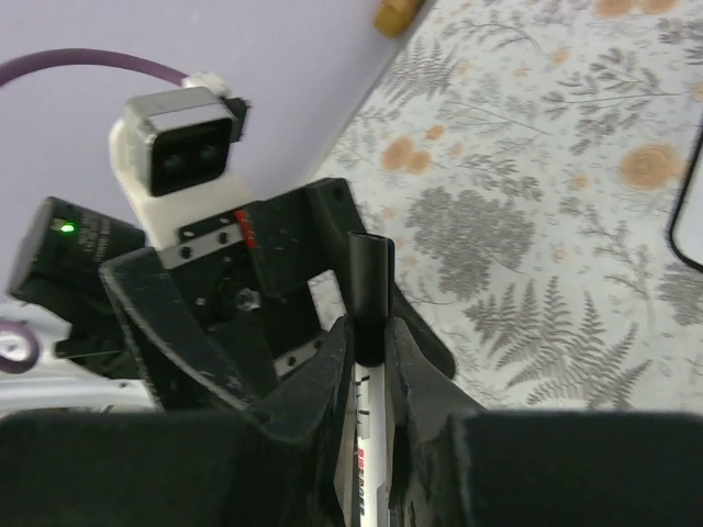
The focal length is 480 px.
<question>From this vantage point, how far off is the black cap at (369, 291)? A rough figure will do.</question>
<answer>~14 centimeters.</answer>
